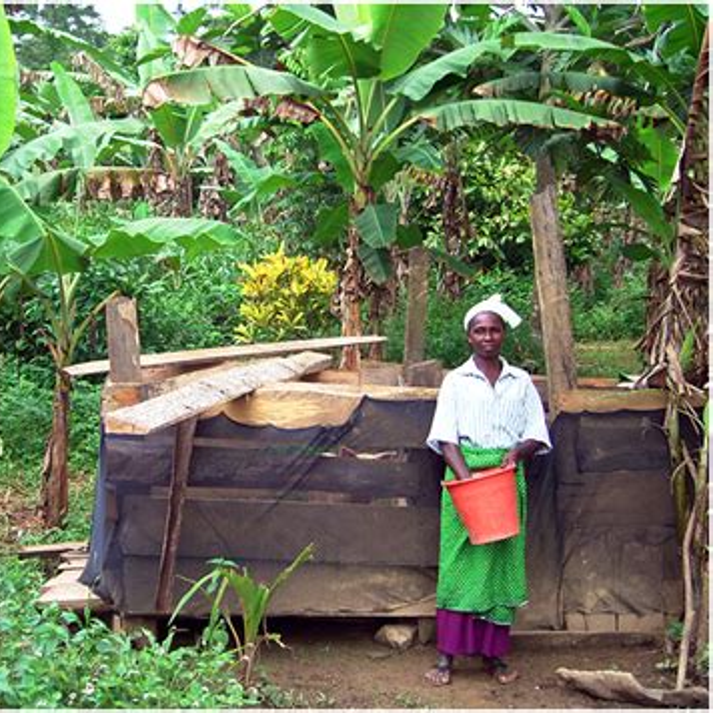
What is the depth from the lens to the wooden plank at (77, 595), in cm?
527.7
